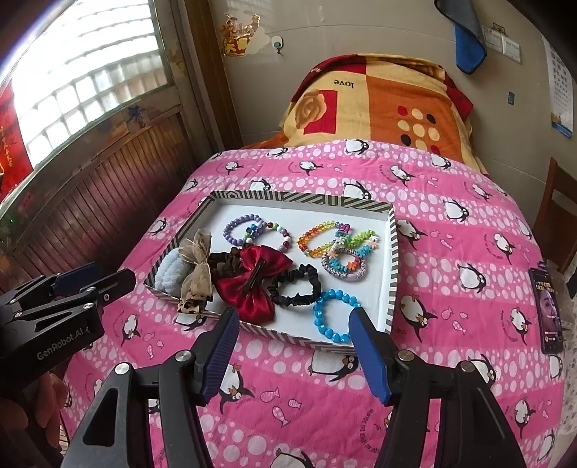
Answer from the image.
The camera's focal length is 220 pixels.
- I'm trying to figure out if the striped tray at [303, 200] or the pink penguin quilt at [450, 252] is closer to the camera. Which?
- The pink penguin quilt.
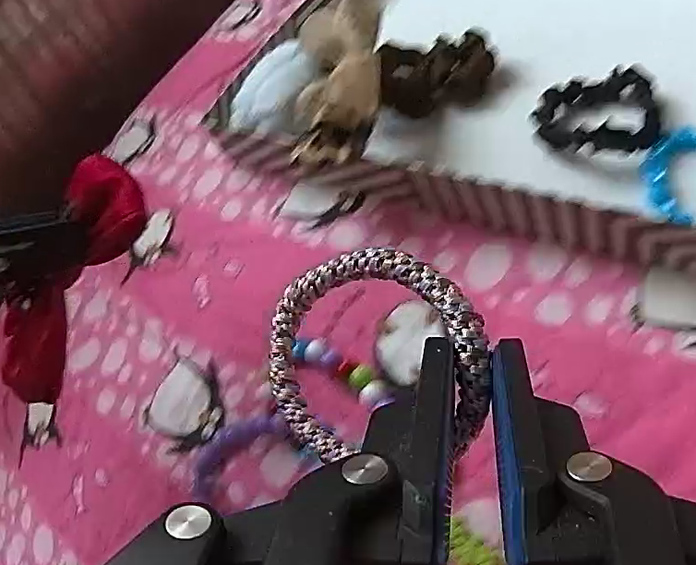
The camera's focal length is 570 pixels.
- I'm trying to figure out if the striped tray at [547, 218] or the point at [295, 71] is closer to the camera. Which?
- The striped tray at [547, 218].
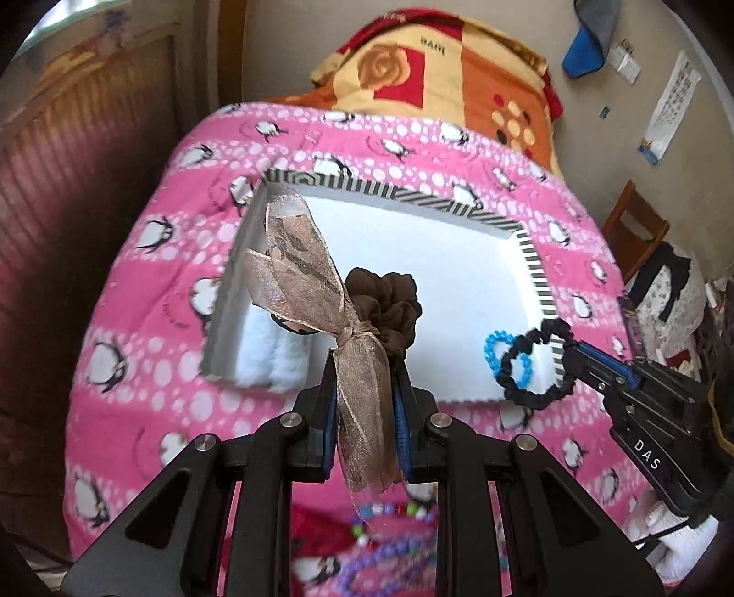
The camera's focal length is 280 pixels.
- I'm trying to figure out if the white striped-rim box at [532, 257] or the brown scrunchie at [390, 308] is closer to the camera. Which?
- The brown scrunchie.
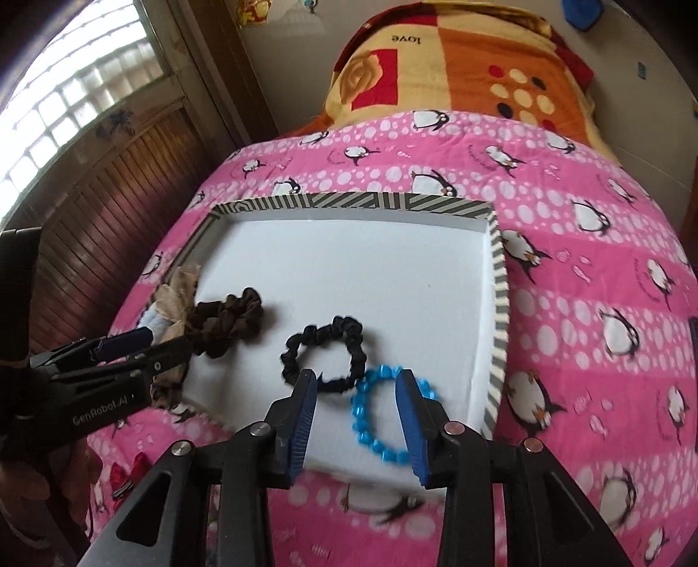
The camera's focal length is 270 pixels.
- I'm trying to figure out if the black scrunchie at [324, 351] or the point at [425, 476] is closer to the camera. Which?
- The point at [425, 476].
